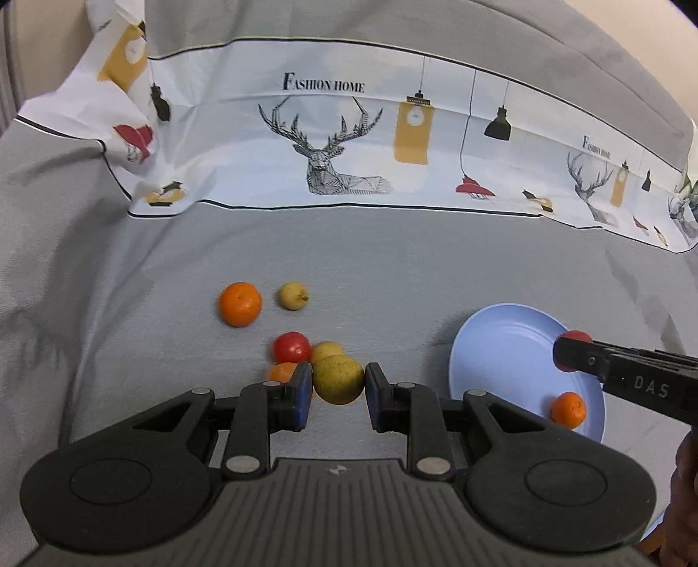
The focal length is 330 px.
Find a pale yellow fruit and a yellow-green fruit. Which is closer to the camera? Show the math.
Pale yellow fruit: pixel (293, 296), depth ≈ 29.4 cm
Yellow-green fruit: pixel (338, 378), depth ≈ 13.4 cm
Depths: 13.4 < 29.4
Answer: yellow-green fruit
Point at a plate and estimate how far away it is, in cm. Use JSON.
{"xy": [502, 345], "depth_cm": 30.8}
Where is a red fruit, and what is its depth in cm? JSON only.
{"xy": [291, 347], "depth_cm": 25.5}
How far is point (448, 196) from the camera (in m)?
0.47
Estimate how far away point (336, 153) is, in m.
0.48
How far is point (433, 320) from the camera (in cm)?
32.5
